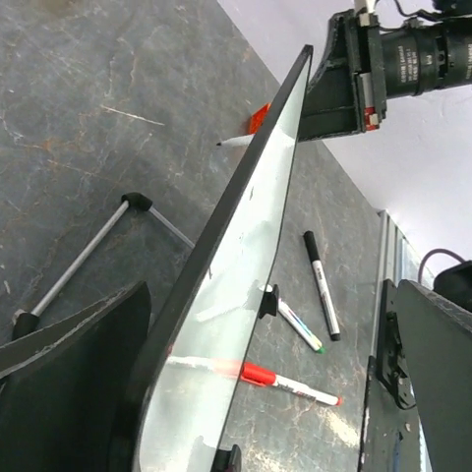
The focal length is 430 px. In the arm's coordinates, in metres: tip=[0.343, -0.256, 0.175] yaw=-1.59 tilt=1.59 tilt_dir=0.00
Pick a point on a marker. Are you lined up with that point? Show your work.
Marker: at (307, 235)
Spot straight below the gripper: (60, 410)
Error right in the picture ≈ 0.228 m
Error up in the picture ≈ 0.274 m
Picture right, in the arm's axes = (cos(yaw), sin(yaw)) = (cos(-1.59), sin(-1.59)) = (-0.019, -1.000)
Picture up, in the arm's axes = (-sin(yaw), cos(yaw)) = (1.000, -0.019)
Move = error right · picture right + error up · picture up = 0.228 · (-0.019, -1.000) + 0.274 · (1.000, -0.019) = (0.270, -0.233) m
Goal = tip + move = (0.343, -0.256) + (0.270, -0.233) = (0.613, -0.489) m
Distance to move = √(0.270² + (-0.233)²) = 0.357 m
Lined up (within 0.02 m)? 0.357 ≥ 0.02, so no
